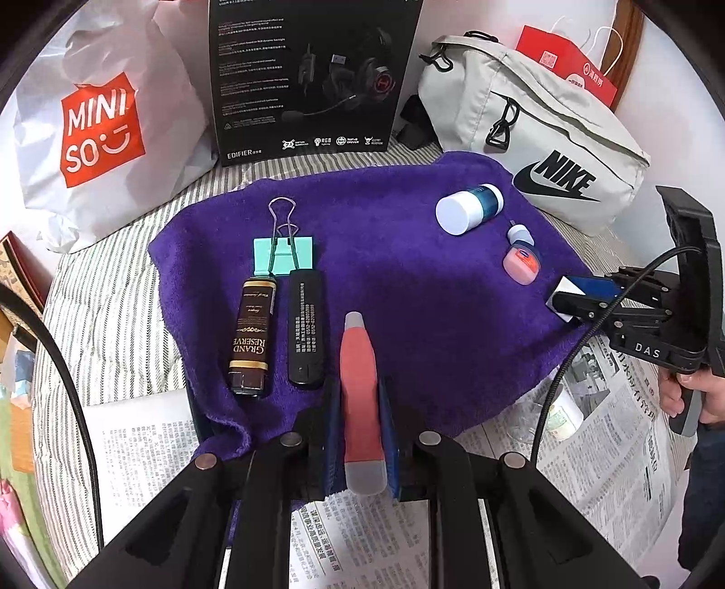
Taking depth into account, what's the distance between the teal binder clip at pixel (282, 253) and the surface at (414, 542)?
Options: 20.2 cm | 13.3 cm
20.2 cm

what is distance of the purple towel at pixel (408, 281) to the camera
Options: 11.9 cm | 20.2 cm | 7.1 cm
20.2 cm

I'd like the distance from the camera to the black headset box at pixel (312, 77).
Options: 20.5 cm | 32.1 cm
20.5 cm

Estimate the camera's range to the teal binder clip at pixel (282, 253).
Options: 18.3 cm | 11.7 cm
18.3 cm

